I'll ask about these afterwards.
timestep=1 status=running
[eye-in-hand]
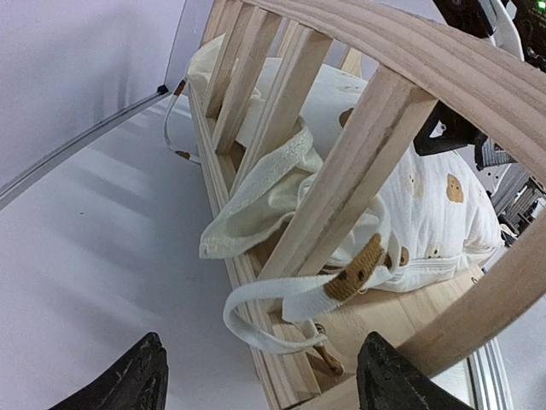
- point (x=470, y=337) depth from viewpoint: 6.3 centimeters
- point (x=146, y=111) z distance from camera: 57.3 centimeters
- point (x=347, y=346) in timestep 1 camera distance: 19.9 centimeters
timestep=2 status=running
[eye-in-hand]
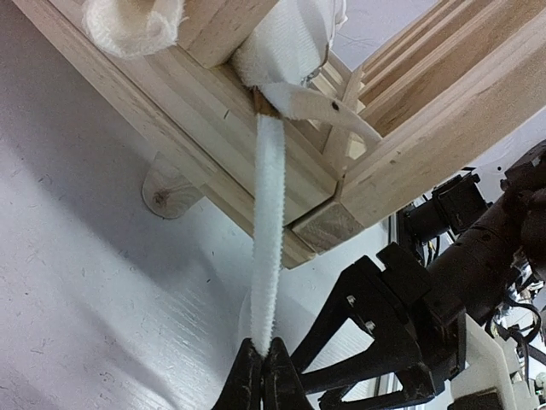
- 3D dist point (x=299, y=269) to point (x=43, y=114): 24.4 centimeters
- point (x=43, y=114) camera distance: 15.9 centimeters
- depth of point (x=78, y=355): 11.2 centimeters
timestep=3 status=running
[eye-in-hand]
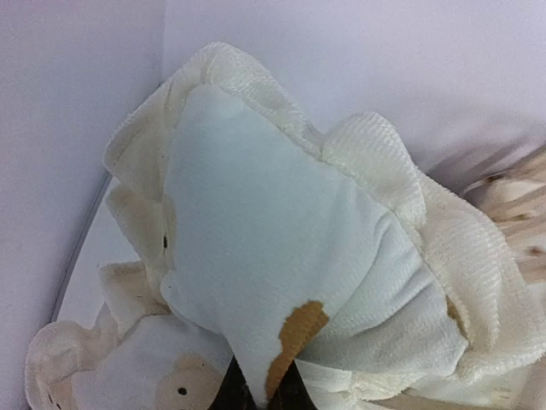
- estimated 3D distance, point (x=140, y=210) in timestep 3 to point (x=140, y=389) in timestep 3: 9.4 centimeters
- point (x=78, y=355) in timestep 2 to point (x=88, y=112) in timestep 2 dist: 16.8 centimeters
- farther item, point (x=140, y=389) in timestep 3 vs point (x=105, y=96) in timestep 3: point (x=105, y=96) in timestep 3
